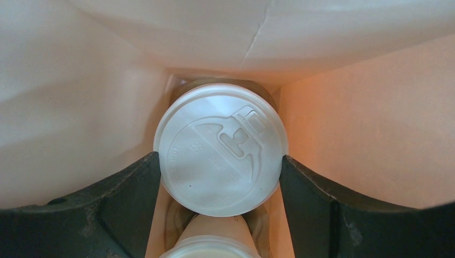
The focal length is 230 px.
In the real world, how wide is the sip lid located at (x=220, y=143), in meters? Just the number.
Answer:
0.077
